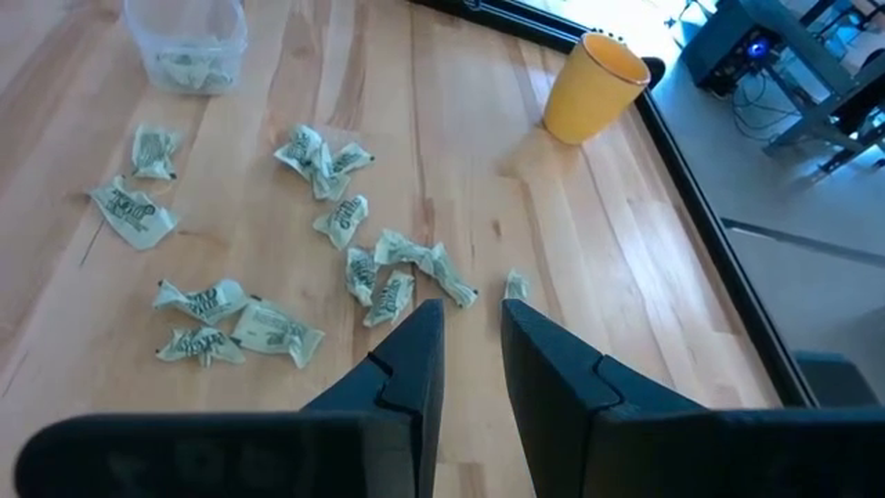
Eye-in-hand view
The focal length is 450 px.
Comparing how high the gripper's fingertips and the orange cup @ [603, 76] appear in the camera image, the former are lower.
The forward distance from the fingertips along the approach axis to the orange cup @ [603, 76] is 39.3 cm.
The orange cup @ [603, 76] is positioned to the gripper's right.
